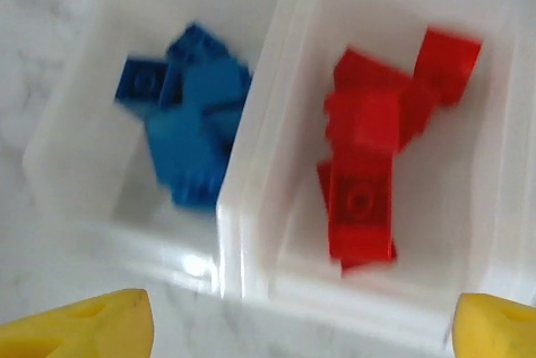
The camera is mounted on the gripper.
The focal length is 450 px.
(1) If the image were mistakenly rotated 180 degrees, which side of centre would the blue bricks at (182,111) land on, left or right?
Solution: Right.
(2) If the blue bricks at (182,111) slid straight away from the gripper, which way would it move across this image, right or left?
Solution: Left.
